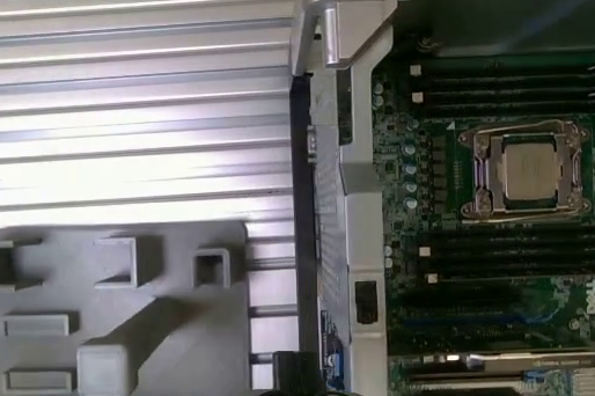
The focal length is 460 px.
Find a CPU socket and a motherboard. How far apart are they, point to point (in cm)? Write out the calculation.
CPU socket: pixel (528, 163), depth ≈ 34.5 cm
Motherboard: pixel (505, 154), depth ≈ 34.6 cm
Offset across the image ≈ 1.9 cm
Depth offset = 34.6 − 34.5 = 0.1 cm
Total distance = √(offset across the image² + depth offset²) = √(1.9² + 0.1²) = 1.9 cm
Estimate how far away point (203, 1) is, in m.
0.38
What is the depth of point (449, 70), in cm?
35.0
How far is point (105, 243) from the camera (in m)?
0.34
